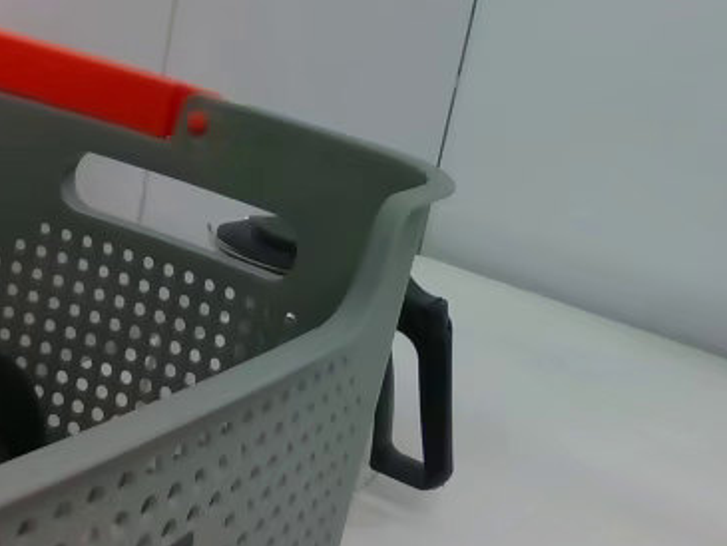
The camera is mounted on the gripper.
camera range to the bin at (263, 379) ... 31.1 centimeters
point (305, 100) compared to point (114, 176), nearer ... Point (114, 176)
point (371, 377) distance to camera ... 41.2 centimeters
